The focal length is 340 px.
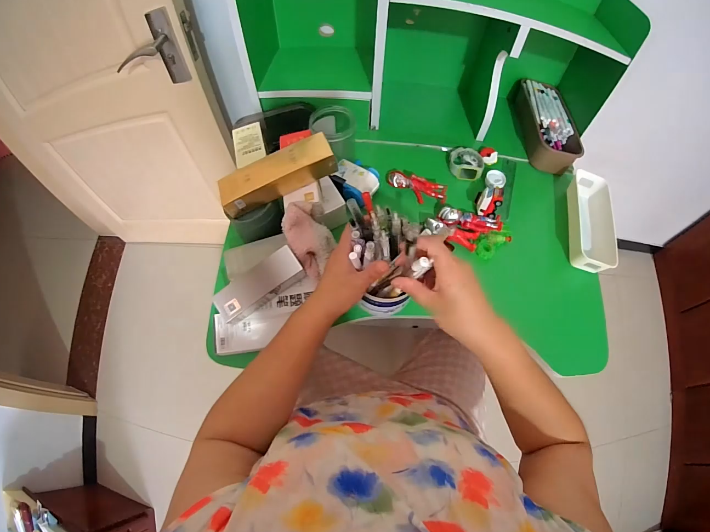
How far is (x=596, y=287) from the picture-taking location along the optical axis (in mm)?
522

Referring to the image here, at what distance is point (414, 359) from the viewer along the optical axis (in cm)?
68.9

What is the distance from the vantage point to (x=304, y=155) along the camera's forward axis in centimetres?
45.1

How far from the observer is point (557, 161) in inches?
22.66

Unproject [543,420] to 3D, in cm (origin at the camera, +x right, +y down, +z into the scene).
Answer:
(22.6, 18.9, 33.2)

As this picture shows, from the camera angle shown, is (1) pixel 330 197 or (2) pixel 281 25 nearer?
(1) pixel 330 197

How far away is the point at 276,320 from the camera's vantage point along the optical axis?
1.607 ft

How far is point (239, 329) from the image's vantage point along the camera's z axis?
492 millimetres

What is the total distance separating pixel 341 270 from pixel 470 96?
560 millimetres

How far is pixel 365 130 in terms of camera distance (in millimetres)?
654

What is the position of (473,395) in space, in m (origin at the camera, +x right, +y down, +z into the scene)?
(0.232, 0.259, 0.605)

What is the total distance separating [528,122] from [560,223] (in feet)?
0.770

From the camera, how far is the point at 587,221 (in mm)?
583

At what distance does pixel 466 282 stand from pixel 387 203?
276mm

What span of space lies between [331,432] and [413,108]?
644 millimetres

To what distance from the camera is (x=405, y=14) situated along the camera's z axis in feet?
1.778

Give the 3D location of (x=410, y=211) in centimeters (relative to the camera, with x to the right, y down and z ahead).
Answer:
(9.6, -9.7, 58.4)

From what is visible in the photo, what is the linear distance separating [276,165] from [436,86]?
45.2cm

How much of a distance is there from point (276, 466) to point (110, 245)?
163.2 cm
